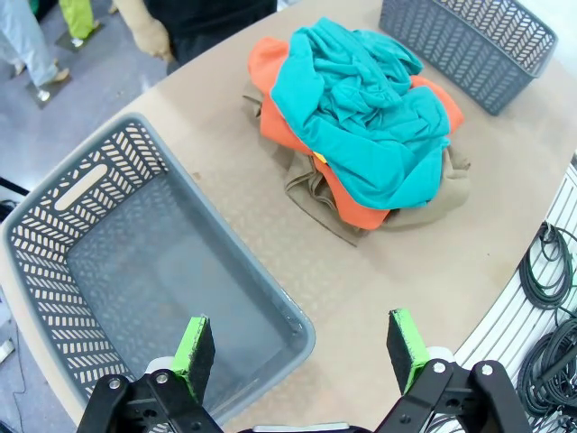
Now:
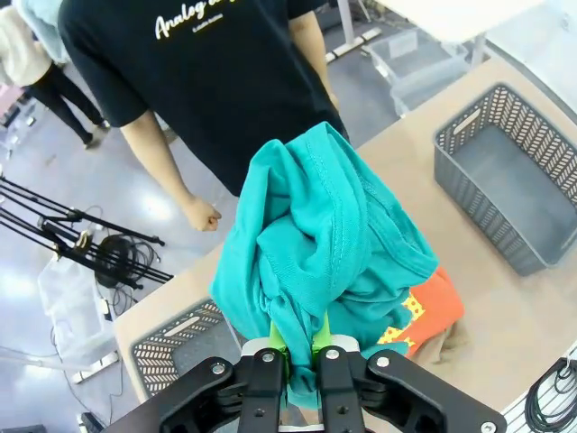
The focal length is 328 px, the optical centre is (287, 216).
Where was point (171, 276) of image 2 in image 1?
hidden
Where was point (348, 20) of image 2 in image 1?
out of view
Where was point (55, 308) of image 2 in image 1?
out of view
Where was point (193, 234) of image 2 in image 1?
hidden
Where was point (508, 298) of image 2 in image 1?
[486, 134]
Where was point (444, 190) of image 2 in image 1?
[393, 38]
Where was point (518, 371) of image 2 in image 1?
[521, 210]
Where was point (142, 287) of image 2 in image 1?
hidden
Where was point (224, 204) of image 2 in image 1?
hidden
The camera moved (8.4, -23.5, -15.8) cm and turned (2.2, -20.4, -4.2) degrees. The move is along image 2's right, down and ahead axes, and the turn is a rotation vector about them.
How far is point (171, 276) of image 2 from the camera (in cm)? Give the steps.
In image 1: hidden, so can't triangulate
Depth by eye ≈ 164.6 cm
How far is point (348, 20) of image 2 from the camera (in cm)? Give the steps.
In image 1: out of view, so can't triangulate
Depth by eye ≈ 171.0 cm
